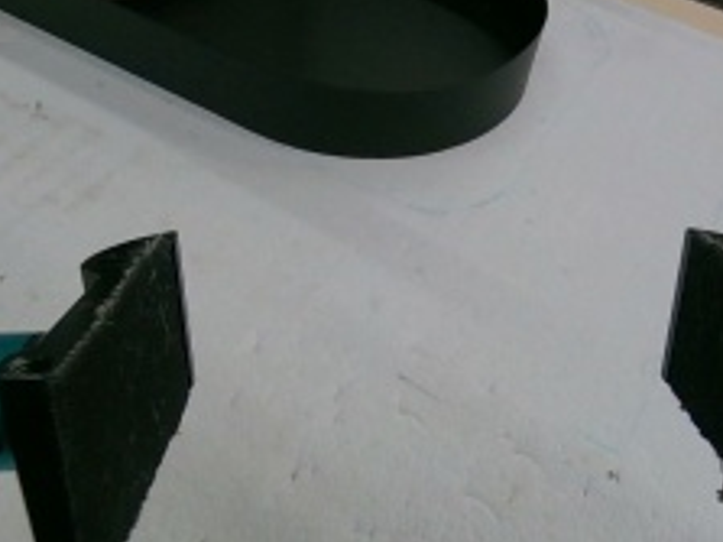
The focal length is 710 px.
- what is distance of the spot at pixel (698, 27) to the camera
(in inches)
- The depth is 14.7 in.
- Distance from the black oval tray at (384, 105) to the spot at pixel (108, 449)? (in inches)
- Looks like 7.4 in.
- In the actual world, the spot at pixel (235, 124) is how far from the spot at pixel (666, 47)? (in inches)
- My estimate is 8.3 in.
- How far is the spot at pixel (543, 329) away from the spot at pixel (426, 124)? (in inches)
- ~3.5 in
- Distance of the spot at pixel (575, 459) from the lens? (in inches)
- Depth: 7.4 in.
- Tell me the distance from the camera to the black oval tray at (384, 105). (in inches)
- I'd estimate 9.9 in.
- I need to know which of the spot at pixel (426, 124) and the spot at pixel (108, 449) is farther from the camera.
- Looks like the spot at pixel (426, 124).
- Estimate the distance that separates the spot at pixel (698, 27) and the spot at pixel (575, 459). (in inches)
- Straight line: 11.1 in.
